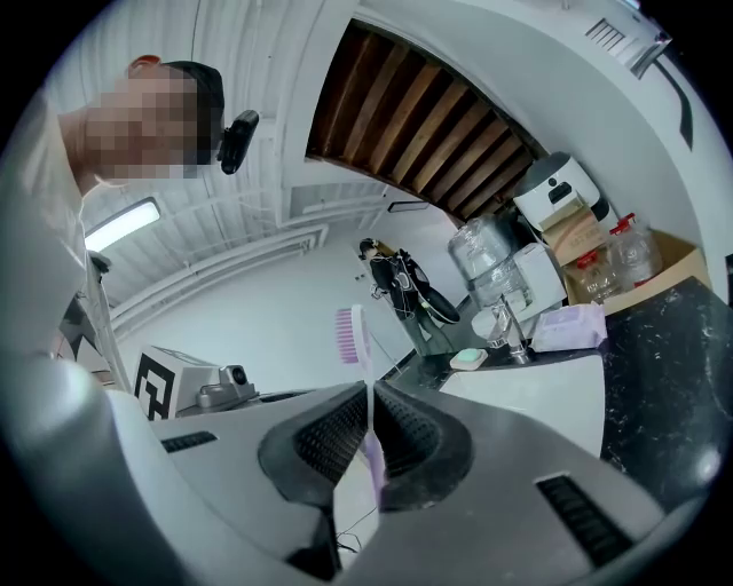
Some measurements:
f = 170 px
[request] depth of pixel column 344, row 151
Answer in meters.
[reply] approximately 1.47 m
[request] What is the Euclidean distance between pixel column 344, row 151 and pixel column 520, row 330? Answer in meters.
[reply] approximately 2.02 m
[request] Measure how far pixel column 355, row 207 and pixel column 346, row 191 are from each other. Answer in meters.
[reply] approximately 0.29 m
